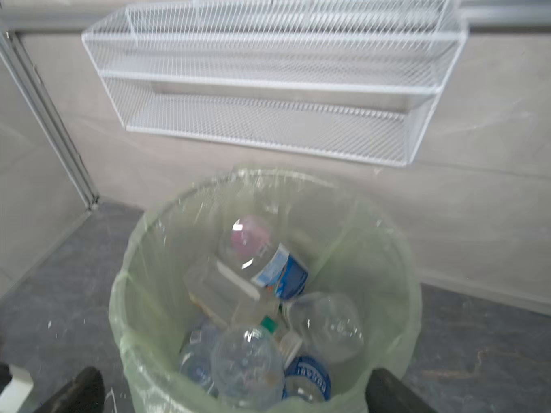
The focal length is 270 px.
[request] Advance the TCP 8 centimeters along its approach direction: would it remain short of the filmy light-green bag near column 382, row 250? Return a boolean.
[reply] True
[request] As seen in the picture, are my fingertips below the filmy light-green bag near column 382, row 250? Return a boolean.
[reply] True.
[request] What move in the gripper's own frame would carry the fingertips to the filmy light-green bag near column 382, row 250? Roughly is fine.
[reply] Right by 6 inches, down by 2 inches, forward by 6 inches.
